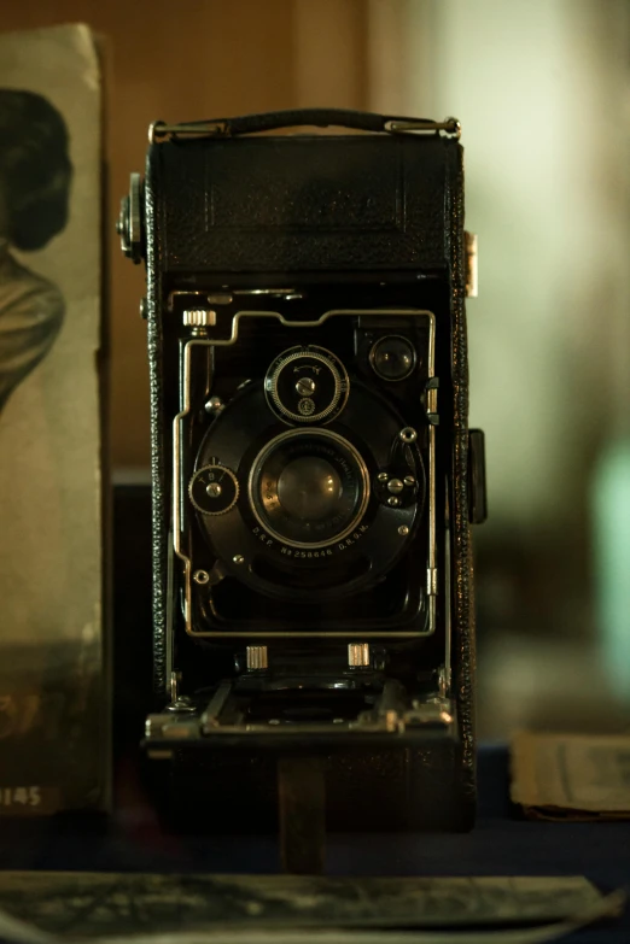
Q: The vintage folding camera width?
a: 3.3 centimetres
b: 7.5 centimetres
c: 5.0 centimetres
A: b
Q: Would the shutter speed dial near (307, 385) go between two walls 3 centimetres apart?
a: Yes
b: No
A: a
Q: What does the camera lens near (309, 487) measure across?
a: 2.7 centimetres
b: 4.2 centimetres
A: a
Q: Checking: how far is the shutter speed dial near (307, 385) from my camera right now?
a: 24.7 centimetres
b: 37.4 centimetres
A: b
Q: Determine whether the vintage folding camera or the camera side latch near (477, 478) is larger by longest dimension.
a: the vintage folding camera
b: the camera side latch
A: a
